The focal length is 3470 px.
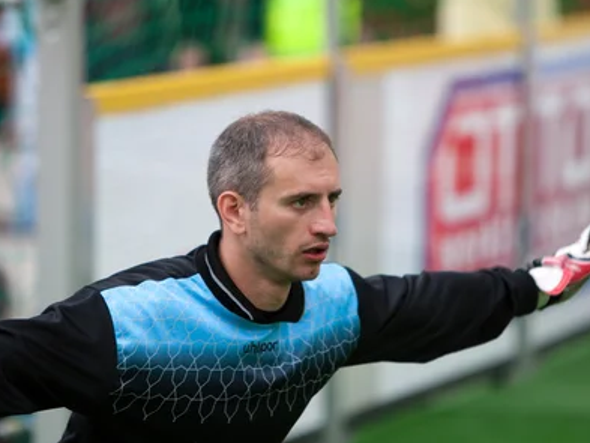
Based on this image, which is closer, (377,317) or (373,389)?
(377,317)

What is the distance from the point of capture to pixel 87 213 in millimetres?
12248

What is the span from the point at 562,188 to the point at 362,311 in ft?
36.7

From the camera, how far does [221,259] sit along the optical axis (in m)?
7.88

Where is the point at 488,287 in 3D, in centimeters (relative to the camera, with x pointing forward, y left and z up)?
(864, -48, -16)

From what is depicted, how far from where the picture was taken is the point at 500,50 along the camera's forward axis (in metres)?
18.3

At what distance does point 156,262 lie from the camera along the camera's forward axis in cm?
814

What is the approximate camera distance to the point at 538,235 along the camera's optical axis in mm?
18928

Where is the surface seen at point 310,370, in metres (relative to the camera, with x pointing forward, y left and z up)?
(8.20, -0.04, -0.35)

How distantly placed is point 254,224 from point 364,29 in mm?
17412

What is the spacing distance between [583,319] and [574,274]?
37.6 feet

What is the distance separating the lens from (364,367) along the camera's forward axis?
1592 cm

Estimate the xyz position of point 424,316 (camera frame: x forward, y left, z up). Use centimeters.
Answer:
(847, -32, -23)

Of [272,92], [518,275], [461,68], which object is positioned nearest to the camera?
[518,275]

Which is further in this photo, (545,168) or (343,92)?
(545,168)

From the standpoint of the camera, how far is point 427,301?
8498 mm

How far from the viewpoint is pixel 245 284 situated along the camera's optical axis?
7.83 metres

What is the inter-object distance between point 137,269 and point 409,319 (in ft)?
2.64

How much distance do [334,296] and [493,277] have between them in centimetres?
56

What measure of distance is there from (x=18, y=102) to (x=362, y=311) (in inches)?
377

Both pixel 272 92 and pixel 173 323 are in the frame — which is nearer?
pixel 173 323

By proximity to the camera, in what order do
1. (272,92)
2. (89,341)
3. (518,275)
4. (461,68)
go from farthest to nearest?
(461,68) > (272,92) > (518,275) > (89,341)

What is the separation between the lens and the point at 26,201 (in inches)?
611
